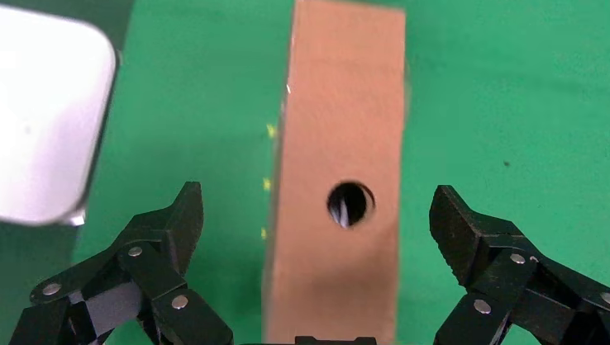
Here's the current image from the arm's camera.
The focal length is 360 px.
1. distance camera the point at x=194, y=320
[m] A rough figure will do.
0.08 m
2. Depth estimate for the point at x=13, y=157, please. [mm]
760 mm
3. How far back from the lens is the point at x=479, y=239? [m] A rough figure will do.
0.11 m
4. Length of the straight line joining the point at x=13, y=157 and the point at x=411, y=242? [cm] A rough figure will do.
84 cm
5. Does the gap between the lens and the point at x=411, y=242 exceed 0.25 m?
Yes
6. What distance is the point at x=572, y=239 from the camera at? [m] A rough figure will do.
0.39 m
